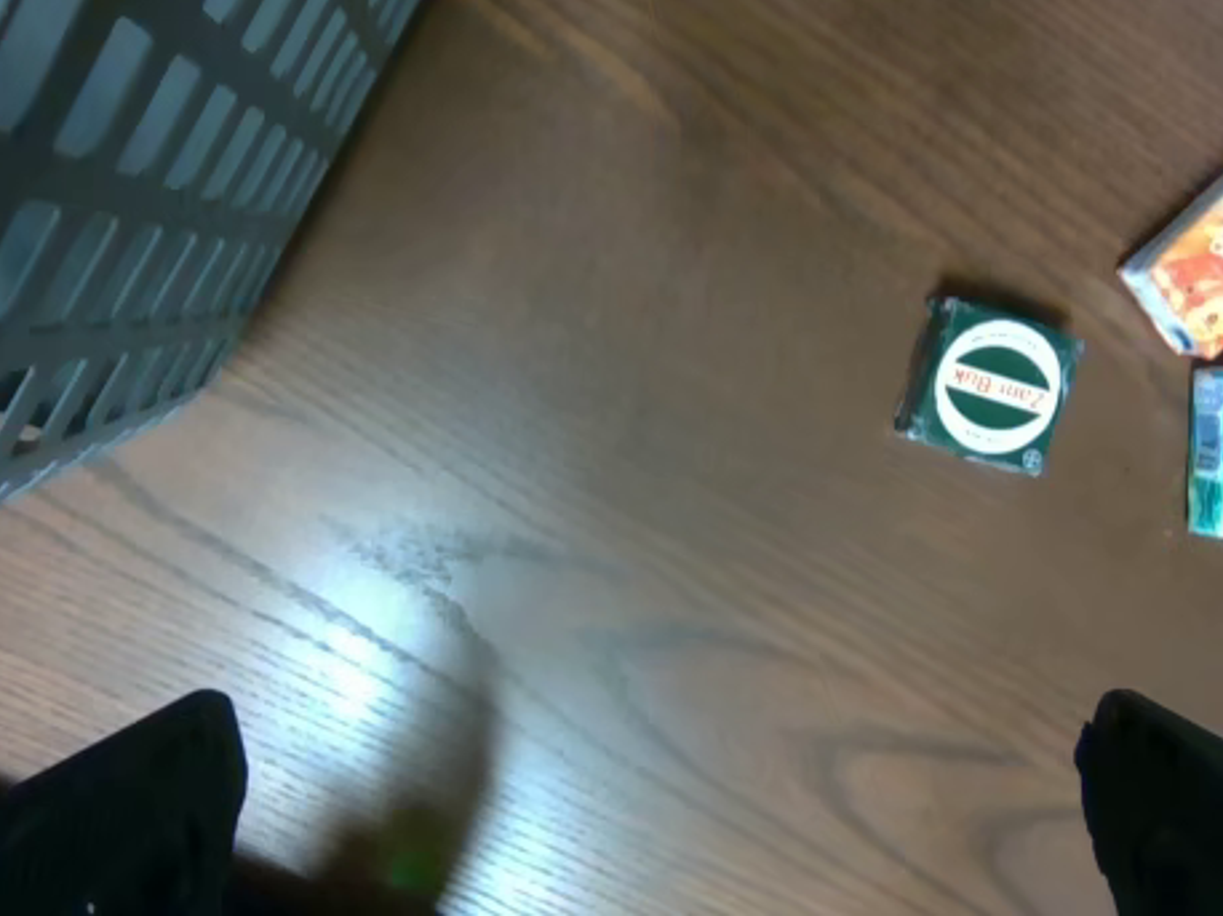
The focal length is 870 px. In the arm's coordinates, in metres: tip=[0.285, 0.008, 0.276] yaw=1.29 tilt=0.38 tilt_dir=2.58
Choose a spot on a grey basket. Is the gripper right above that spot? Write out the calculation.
Grey basket: pixel (142, 102)
Where the gripper would land: (579, 455)
Gap right in the image ≈ -0.091 m
Gap up in the image ≈ 0.091 m
Image right, in the arm's axes = (cos(yaw), sin(yaw)) = (cos(1.29), sin(1.29)) = (0.277, 0.961)
Image up, in the arm's axes = (-sin(yaw), cos(yaw)) = (-0.961, 0.277)
Move = gap right × image right + gap up × image up = -0.091 × (0.277, 0.961) + 0.091 × (-0.961, 0.277) = (-0.113, -0.062) m
Target = tip + move = (0.285, 0.008) + (-0.113, -0.062) = (0.172, -0.054) m
Distance to move = √((-0.113)² + (-0.062)²) = 0.129 m
Lined up (within 0.02 m)? 0.129 ≥ 0.02, so no
